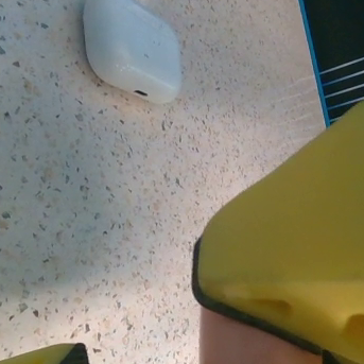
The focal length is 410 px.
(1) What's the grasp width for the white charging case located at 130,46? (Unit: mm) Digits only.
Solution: 58
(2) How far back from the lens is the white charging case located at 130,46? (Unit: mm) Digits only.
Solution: 185
